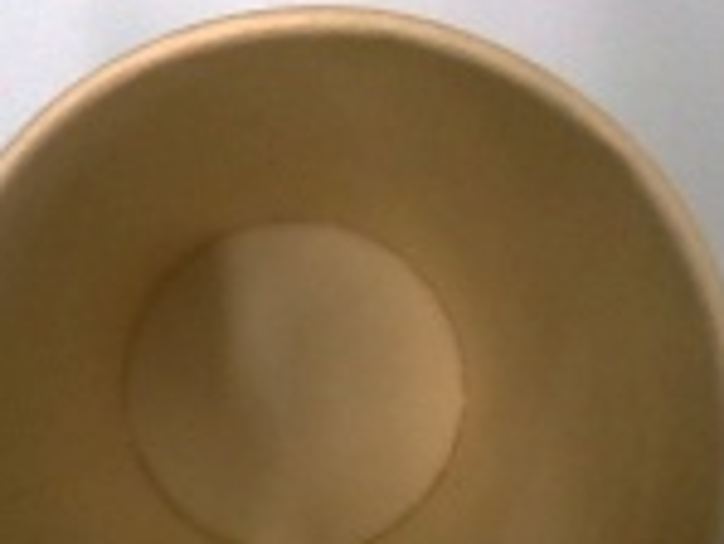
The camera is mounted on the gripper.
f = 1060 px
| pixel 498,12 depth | 179 mm |
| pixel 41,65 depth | 172 mm |
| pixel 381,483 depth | 168 mm |
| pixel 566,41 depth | 179 mm |
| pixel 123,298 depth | 143 mm |
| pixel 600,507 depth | 101 mm |
